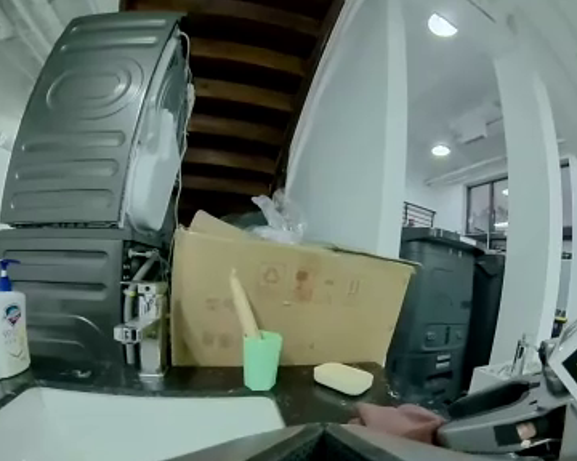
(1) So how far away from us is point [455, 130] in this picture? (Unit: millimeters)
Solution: Point [455, 130] lies at roughly 4854 mm from the camera.
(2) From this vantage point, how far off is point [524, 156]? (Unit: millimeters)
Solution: The z-distance from the camera to point [524, 156] is 979 mm.
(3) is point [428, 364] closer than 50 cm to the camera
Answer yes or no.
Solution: no
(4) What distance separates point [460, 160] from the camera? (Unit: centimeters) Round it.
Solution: The distance between the lens and point [460, 160] is 536 cm.
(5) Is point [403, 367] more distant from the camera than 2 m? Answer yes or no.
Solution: no
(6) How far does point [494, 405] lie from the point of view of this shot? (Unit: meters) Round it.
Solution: In this image, the depth of point [494, 405] is roughly 0.15 m.
